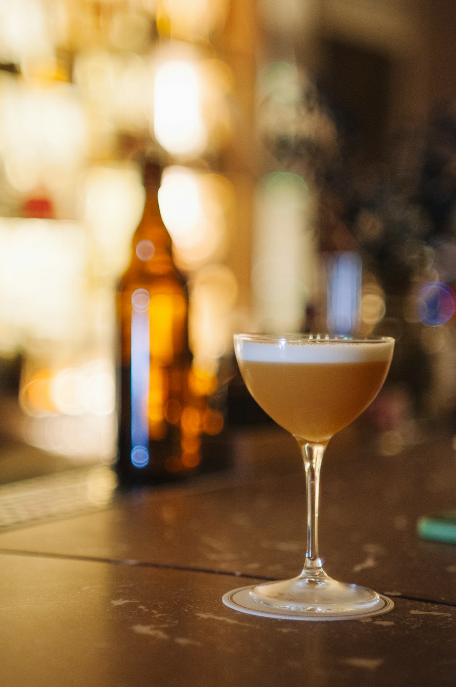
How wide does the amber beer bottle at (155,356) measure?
around 5.9 cm

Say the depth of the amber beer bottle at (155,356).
around 113.7 cm

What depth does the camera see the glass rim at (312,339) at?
around 75.1 cm

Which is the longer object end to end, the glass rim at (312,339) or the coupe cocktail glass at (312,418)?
the coupe cocktail glass

